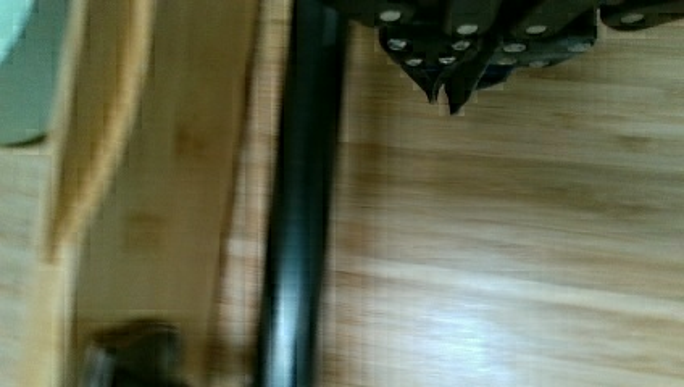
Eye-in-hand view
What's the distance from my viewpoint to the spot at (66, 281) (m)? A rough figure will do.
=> Depth: 0.13 m.
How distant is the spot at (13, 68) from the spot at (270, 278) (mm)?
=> Around 130 mm.
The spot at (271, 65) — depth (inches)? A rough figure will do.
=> About 9 in from the camera.
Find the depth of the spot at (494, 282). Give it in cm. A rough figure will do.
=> Depth: 21 cm.
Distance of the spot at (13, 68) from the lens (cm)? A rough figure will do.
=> 19 cm or so.
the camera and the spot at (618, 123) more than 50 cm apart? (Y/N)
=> N
